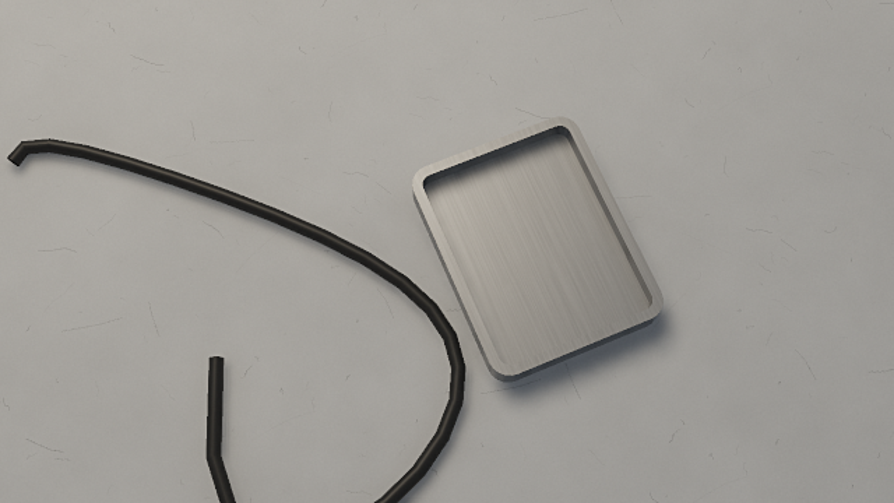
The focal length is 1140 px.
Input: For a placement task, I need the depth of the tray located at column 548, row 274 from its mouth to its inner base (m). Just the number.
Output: 0.009
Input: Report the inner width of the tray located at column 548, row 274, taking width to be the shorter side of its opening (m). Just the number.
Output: 0.073
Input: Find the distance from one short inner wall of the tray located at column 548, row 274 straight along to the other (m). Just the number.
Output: 0.096
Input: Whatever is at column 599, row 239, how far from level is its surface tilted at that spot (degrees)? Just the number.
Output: 0
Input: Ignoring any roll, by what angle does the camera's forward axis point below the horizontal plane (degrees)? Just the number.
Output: 71
